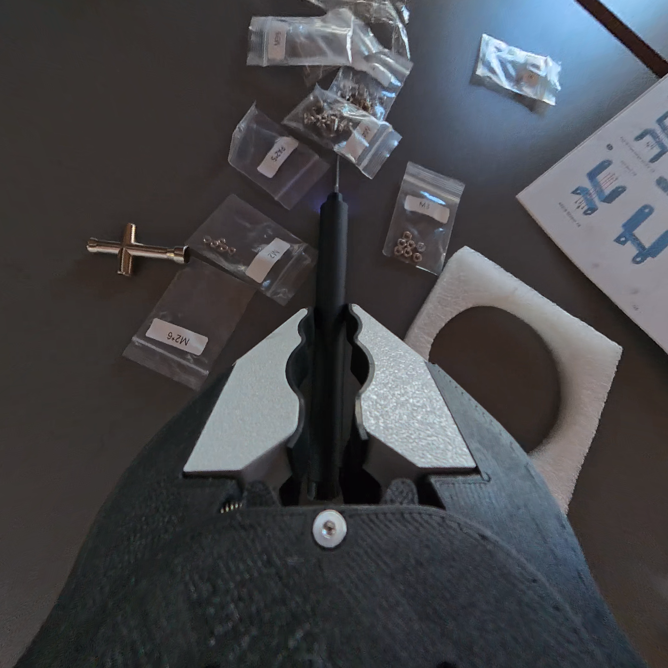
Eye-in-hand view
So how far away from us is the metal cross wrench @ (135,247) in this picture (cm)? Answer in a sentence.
The metal cross wrench @ (135,247) is at a depth of 14 centimetres.
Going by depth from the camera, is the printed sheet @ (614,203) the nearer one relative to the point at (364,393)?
No
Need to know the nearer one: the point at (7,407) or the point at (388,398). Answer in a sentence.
Of the point at (7,407) and the point at (388,398), the shallower in depth is the point at (388,398).
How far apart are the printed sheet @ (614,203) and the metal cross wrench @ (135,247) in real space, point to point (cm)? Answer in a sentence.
Taking depth into account, the printed sheet @ (614,203) and the metal cross wrench @ (135,247) are 31 centimetres apart.
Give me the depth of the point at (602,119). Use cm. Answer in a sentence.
The point at (602,119) has a depth from the camera of 21 centimetres.
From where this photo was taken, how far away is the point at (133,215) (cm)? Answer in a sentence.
Along the camera's viewing axis, the point at (133,215) is 15 centimetres out.
